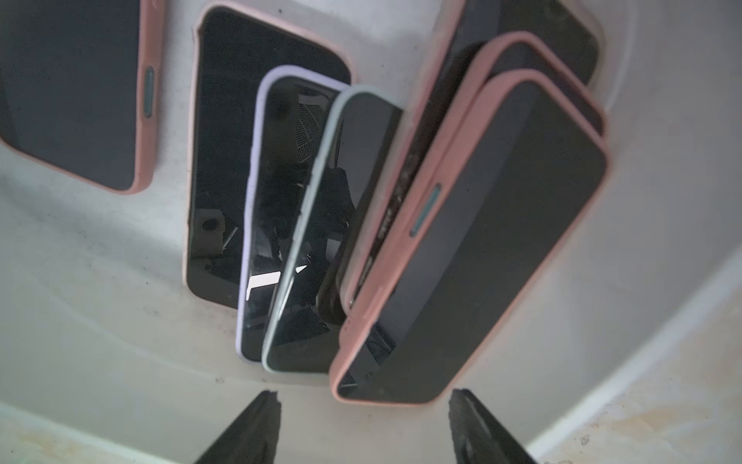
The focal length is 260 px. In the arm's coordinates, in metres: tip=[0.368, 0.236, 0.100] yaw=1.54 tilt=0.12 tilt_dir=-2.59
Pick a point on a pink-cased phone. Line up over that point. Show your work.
Pink-cased phone: pixel (441, 166)
Where the gripper would land: (372, 332)
Gap right in the picture ≈ 0.026 m
Gap up in the picture ≈ 0.071 m
Picture right, in the arm's axes = (cos(yaw), sin(yaw)) = (cos(1.54), sin(1.54)) = (0.031, 1.000)
Picture up, in the arm's axes = (-sin(yaw), cos(yaw)) = (-1.000, 0.031)
Move = gap right × picture right + gap up × picture up = 0.026 × (0.031, 1.000) + 0.071 × (-1.000, 0.031) = (-0.070, 0.028) m
Target = tip + move = (0.368, 0.236) + (-0.070, 0.028) = (0.298, 0.264) m
Distance to move = √((-0.070)² + 0.028²) = 0.075 m
Lined up already (within 0.02 m)? 0.075 ≥ 0.02, so no
